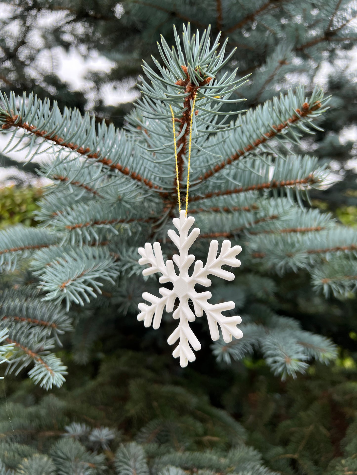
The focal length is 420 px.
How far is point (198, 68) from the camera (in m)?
0.17
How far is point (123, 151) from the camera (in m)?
0.23
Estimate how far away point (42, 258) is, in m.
0.25
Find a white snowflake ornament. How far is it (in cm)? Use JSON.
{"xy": [188, 289], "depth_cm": 22.7}
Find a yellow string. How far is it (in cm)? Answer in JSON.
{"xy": [190, 156], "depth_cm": 22.2}
